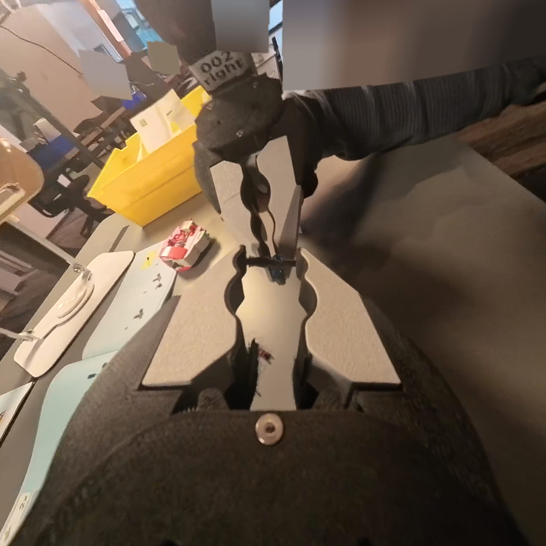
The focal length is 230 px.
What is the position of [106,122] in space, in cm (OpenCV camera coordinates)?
(-155.2, -140.4, 213.9)

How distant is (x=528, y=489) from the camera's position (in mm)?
98

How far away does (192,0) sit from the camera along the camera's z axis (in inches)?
4.67

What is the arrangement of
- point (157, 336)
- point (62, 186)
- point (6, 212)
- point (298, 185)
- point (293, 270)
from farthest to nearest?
point (62, 186), point (6, 212), point (293, 270), point (298, 185), point (157, 336)

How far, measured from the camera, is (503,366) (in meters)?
0.123

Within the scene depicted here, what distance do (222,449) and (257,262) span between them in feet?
0.341

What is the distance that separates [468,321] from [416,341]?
3.3 cm

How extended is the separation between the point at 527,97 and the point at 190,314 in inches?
13.84

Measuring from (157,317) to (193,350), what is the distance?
0.074ft

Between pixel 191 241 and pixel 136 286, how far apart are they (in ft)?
0.404

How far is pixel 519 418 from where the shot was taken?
111 mm

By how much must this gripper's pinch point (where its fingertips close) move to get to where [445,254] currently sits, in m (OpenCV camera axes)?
(0.129, 0.001, 0.020)

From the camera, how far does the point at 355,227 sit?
0.741 feet

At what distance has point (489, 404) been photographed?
0.386ft

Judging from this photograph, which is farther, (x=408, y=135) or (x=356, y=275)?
(x=408, y=135)

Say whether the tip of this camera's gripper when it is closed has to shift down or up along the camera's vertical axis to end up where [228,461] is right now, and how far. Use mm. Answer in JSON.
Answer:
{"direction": "down", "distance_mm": 53}

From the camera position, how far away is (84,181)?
2575 millimetres

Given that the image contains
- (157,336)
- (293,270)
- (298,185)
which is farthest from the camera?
(293,270)

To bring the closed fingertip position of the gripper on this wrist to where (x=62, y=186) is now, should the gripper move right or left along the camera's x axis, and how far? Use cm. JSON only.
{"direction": "left", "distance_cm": 182.0}

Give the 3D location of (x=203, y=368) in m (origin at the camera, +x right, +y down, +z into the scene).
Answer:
(-0.020, 0.028, 0.066)

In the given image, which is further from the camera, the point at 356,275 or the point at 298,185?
the point at 356,275

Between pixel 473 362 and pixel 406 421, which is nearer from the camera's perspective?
pixel 406 421

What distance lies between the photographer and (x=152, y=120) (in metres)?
0.434

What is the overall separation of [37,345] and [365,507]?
0.531m

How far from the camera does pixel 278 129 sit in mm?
169

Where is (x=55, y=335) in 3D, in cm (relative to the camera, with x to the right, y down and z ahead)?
(-35.1, 10.0, 36.9)

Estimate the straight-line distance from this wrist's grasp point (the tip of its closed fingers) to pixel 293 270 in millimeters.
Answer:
79
